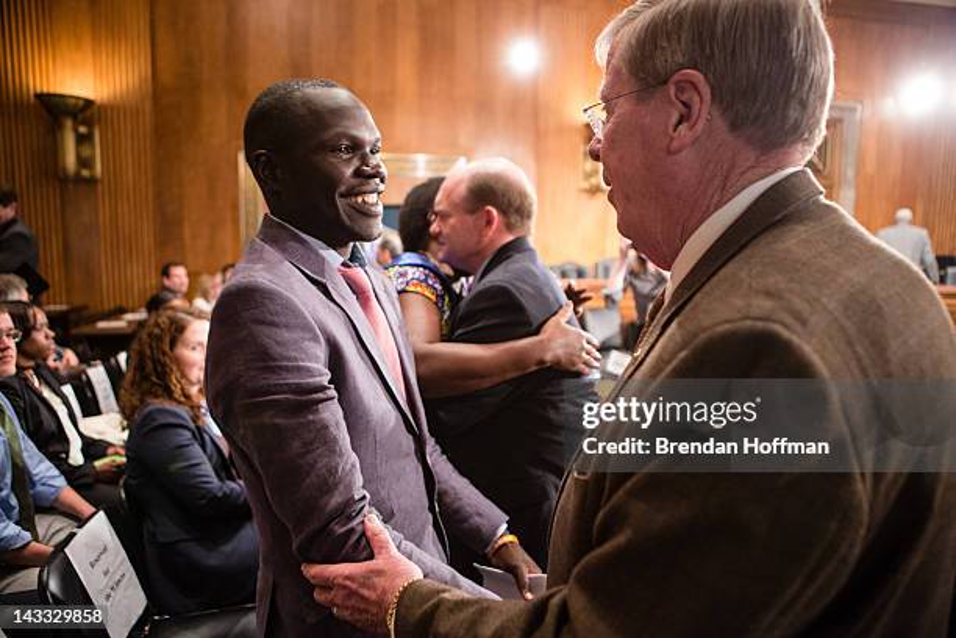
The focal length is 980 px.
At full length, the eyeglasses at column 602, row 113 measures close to 14 centimetres.
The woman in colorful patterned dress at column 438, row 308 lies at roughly 240 centimetres from the camera.
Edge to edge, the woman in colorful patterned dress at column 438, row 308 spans 41 centimetres.
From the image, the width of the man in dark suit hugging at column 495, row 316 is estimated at 39 centimetres.
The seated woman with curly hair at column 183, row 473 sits 276 centimetres from the camera.
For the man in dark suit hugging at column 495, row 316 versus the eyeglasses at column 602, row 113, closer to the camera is the eyeglasses.
